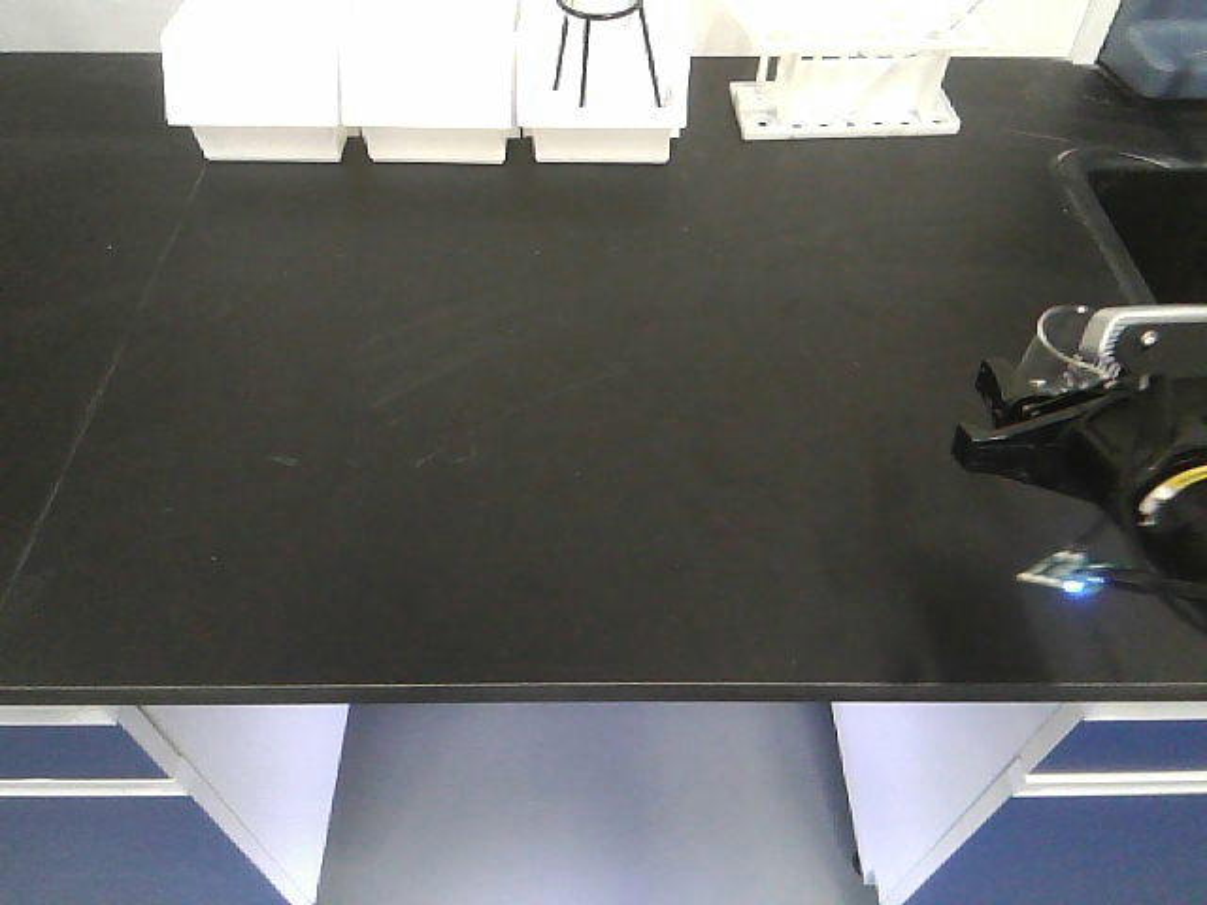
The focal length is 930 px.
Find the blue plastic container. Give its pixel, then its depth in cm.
(1158, 48), 95.3 cm
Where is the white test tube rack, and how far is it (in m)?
(842, 68), 0.921 m
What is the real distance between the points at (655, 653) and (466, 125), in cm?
53.3
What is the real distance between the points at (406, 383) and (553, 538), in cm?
18.7
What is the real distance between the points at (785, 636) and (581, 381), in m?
0.256
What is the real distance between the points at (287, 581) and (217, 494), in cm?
9.9
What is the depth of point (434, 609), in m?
0.592
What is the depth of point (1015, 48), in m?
1.031
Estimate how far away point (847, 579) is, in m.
0.603
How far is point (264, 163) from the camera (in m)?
0.901
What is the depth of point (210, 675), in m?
0.558
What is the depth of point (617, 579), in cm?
60.3
